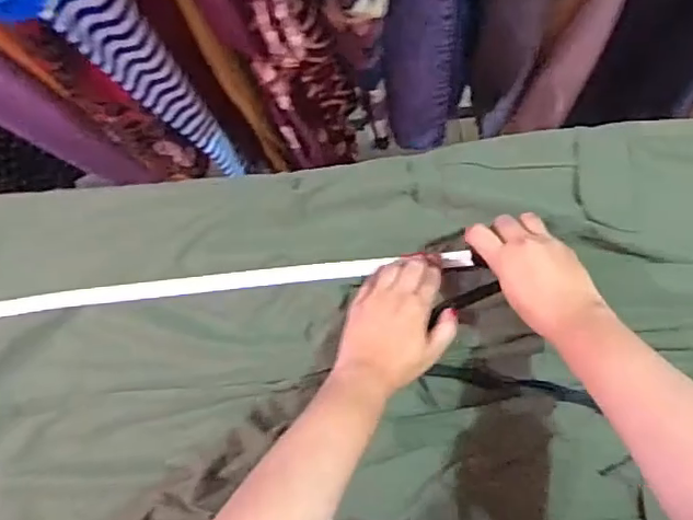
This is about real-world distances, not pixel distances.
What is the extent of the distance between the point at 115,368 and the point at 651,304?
21.55 inches

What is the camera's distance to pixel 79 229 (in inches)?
26.55

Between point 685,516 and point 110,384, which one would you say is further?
point 110,384

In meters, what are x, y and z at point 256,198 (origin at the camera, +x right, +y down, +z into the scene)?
(-0.086, -0.056, 0.637)

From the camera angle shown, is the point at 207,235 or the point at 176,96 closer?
the point at 207,235

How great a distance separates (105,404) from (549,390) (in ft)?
1.479

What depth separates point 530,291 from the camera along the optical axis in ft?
1.665

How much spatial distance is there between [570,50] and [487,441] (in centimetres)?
43.4

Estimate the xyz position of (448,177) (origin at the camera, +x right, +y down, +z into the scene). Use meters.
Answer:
(0.106, -0.079, 0.630)

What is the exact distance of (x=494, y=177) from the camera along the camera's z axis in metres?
0.624

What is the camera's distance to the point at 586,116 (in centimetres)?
80.5

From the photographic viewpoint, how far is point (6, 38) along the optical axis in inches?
25.19

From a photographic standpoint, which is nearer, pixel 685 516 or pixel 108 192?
pixel 685 516

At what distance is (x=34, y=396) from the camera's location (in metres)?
0.640

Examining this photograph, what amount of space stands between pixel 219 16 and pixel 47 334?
0.359 metres

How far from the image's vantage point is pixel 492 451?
0.580 m

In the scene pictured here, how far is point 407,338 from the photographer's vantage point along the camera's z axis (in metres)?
0.547

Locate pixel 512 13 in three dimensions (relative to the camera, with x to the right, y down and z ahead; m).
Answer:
(0.163, -0.232, 0.618)

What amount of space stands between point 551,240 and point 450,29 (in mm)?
266

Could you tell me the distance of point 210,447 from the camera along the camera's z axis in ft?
1.942

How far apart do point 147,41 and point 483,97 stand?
1.489 feet

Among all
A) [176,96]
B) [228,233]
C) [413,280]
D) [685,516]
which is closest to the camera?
[685,516]

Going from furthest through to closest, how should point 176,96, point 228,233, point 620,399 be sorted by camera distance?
point 176,96, point 228,233, point 620,399
